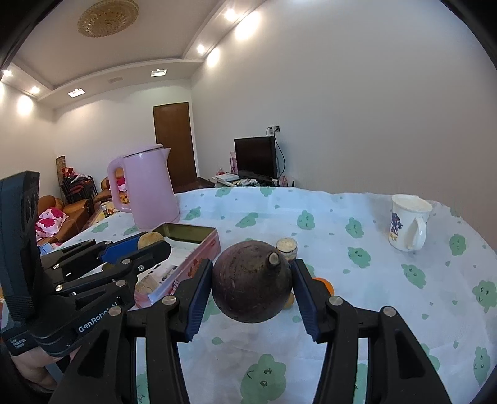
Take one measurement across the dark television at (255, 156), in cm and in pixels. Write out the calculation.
Real size: about 47.2 cm
Edges: (254, 137), (257, 178)
Size in pixels = sqrt((257 - 254)^2 + (178 - 137)^2) = 41 px
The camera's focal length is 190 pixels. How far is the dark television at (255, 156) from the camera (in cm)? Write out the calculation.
Depth = focal length * real size / size in pixels = 190 * 47.2 / 41 = 218.7 cm
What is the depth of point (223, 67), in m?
2.329
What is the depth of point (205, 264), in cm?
10.8
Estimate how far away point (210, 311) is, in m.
0.233
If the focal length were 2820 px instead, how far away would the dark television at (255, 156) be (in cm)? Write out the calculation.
Depth = focal length * real size / size in pixels = 2820 * 47.2 / 41 = 3246.4 cm
